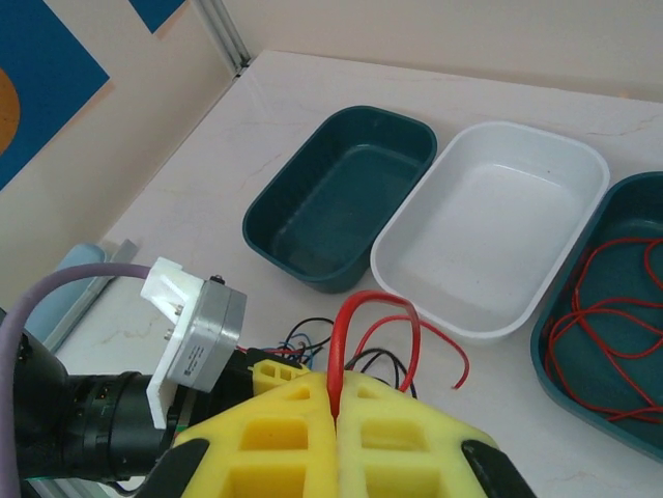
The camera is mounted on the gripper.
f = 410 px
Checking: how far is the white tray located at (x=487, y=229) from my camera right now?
about 464 mm
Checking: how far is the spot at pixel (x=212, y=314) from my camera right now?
about 199 mm
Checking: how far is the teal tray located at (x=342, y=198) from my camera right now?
about 549 mm
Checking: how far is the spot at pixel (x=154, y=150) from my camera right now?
about 755 mm
